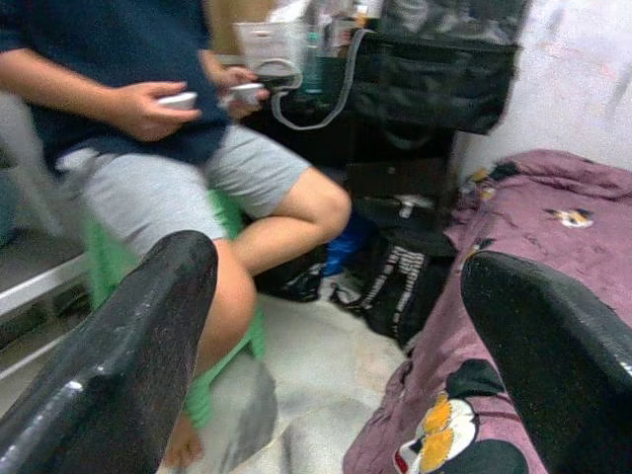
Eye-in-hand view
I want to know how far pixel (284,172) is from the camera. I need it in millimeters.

871 mm

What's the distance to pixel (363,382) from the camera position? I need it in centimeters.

111 cm

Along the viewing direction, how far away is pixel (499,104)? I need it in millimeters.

977 mm

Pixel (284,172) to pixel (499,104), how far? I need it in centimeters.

56 cm

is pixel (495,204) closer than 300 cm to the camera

yes

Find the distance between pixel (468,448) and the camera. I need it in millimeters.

501 mm

